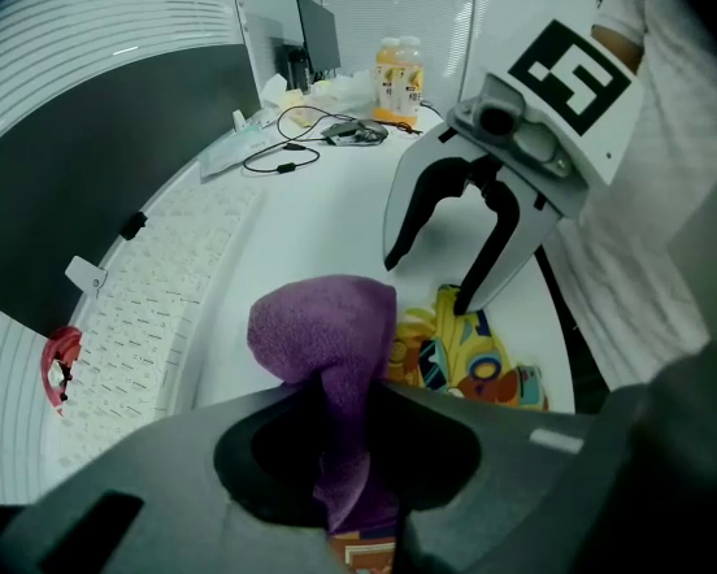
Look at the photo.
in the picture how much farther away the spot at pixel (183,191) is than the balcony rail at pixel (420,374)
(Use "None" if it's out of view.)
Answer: None
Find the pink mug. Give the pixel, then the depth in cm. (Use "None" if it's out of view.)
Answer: None
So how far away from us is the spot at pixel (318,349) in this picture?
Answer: About 8.9 cm.
